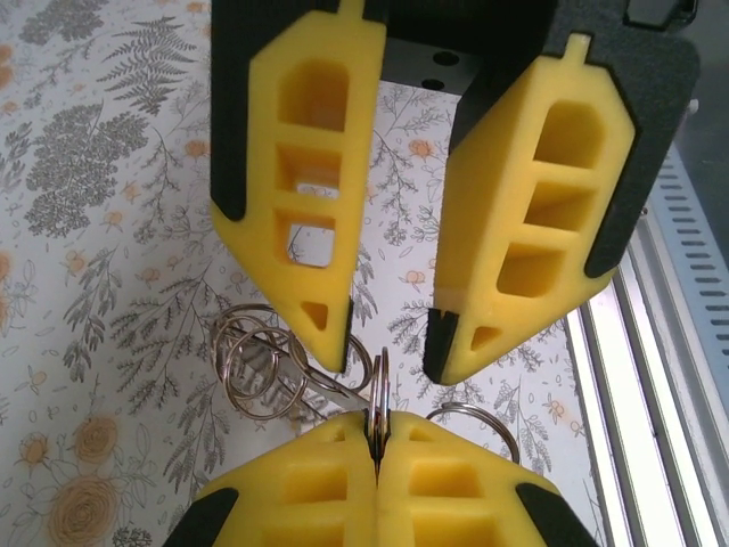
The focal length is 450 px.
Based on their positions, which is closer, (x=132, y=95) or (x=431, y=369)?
(x=431, y=369)

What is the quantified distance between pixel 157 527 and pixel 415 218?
272 mm

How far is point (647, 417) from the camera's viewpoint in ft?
0.929

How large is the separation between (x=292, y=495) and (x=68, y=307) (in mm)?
333

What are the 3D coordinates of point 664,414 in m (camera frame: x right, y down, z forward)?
(0.191, 0.090, 0.283)

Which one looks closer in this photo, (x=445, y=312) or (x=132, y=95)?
(x=445, y=312)

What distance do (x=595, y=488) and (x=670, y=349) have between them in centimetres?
11.2

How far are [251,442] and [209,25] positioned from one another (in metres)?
0.446

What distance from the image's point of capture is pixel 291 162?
0.261ft

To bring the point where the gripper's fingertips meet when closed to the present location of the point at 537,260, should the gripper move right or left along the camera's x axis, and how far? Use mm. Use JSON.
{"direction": "right", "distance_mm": 31}

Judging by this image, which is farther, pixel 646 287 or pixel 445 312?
pixel 646 287

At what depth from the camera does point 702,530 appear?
25.3cm

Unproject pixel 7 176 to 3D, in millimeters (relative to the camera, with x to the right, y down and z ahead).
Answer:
(-321, -87, 391)

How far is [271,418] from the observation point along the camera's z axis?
11.29 inches

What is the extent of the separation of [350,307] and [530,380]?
9.73 inches

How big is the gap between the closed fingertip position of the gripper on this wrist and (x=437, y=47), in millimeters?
90

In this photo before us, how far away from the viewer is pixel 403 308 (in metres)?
0.322

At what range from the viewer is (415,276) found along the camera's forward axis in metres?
0.334

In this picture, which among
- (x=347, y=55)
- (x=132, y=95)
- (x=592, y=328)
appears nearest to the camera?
(x=347, y=55)

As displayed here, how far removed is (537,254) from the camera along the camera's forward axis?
3.29 inches

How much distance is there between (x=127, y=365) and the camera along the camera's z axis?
12.05 inches

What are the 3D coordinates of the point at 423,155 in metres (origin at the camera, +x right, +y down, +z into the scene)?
(0.048, -0.104, 0.390)

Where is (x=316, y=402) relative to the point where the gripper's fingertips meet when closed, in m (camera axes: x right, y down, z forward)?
(-0.036, 0.050, 0.197)

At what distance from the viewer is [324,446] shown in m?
0.076

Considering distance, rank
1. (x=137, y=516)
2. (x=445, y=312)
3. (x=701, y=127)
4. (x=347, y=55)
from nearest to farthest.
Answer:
(x=347, y=55), (x=445, y=312), (x=137, y=516), (x=701, y=127)

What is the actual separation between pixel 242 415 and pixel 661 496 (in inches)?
10.29

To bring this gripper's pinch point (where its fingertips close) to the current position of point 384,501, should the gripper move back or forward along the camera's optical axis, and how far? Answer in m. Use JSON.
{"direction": "back", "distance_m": 0.034}
